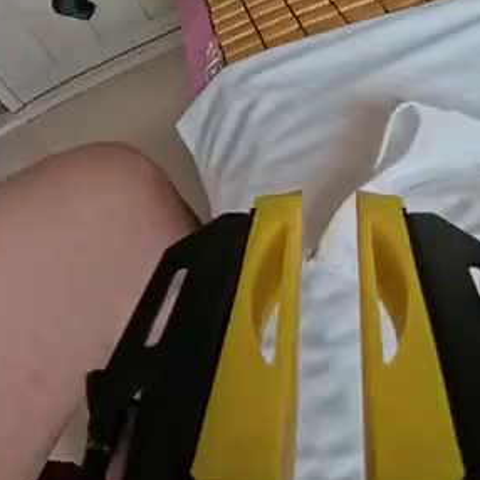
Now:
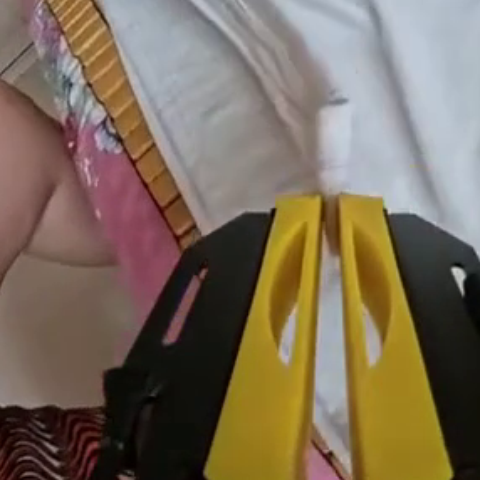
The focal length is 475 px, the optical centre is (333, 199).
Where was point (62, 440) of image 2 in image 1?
out of view
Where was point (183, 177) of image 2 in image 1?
hidden
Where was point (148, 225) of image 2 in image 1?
hidden
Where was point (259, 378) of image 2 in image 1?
moved
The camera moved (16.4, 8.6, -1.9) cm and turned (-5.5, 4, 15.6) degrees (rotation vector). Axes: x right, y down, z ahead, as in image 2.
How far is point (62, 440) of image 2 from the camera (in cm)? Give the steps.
In image 1: out of view, so can't triangulate
Depth ≈ 37.8 cm
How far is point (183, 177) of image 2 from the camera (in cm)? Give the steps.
In image 1: hidden, so can't triangulate
Depth ≈ 28.8 cm
